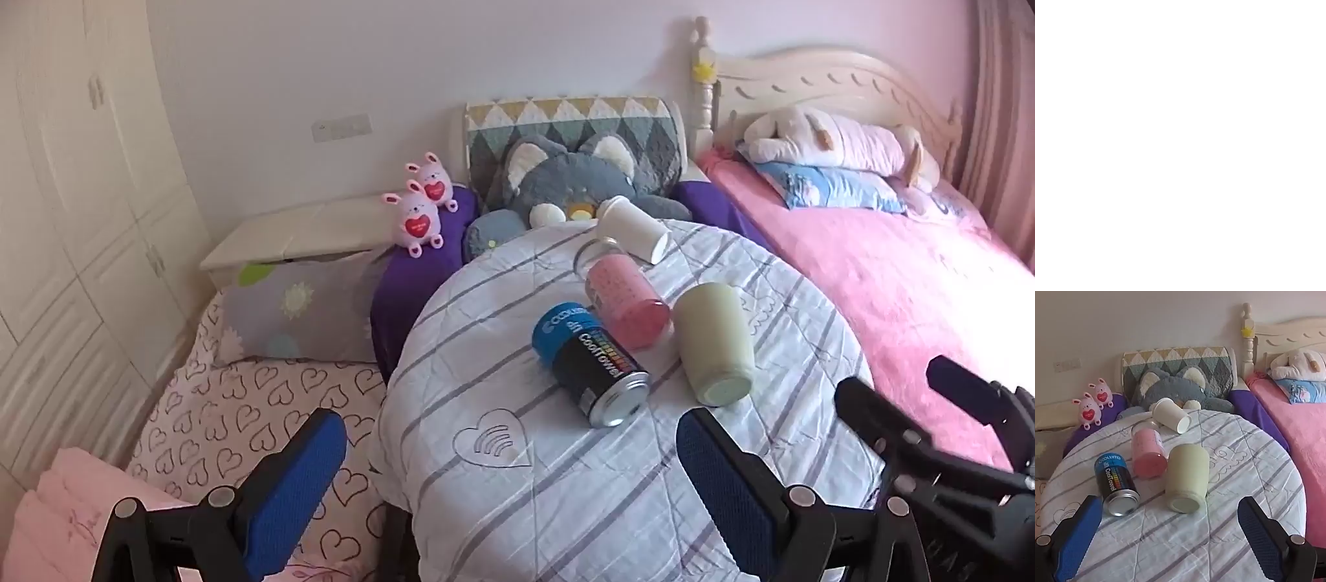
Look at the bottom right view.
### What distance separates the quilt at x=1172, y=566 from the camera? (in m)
About 0.244 m.

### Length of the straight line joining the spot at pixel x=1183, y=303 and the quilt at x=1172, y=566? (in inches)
About 52.7 in apart.

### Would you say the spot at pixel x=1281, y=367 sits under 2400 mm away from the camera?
Yes.

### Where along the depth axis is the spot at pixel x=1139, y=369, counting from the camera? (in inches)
The camera is 45.7 in from the spot at pixel x=1139, y=369.

